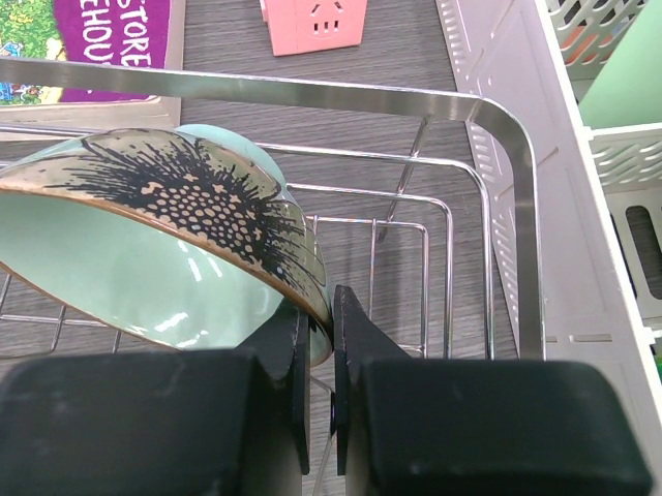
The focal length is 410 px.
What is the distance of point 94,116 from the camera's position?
0.23 m

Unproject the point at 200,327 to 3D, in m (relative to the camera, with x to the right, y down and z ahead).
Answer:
(-0.060, 0.036, 0.183)

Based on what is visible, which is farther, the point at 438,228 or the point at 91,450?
the point at 438,228

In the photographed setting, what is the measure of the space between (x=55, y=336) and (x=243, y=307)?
11.4cm

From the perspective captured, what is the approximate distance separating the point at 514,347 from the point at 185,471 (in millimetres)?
228

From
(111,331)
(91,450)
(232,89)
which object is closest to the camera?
(91,450)

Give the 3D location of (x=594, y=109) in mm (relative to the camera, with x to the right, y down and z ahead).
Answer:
(133, -71, 204)

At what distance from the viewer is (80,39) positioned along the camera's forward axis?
0.760ft

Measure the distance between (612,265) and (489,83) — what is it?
125 mm

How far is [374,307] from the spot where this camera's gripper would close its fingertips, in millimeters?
86

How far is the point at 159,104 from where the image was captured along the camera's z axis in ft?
0.73

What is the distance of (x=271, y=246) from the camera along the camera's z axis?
0.11 meters

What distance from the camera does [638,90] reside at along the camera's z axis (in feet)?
0.64

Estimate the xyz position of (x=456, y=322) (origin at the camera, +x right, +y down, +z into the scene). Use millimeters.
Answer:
(70, 43, 229)

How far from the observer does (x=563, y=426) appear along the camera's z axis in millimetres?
31

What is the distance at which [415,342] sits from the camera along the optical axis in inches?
8.87

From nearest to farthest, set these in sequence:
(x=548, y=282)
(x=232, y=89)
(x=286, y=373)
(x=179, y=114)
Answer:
(x=286, y=373) → (x=232, y=89) → (x=548, y=282) → (x=179, y=114)

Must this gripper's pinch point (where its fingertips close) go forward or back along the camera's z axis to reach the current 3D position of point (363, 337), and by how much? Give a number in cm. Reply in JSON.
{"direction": "back", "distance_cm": 5.6}

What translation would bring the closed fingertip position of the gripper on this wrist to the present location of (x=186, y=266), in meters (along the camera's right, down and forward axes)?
(-0.062, -0.010, 0.030)

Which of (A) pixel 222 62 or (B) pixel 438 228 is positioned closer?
(B) pixel 438 228

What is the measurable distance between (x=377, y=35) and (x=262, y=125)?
0.336ft

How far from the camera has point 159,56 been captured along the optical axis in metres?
0.23

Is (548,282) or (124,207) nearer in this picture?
(124,207)

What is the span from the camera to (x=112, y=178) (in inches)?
3.60

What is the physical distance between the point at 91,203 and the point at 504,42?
0.21 metres

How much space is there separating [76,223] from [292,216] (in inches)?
3.58

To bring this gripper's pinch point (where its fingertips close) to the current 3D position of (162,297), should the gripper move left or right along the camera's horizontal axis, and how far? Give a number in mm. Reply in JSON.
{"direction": "left", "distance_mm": 73}
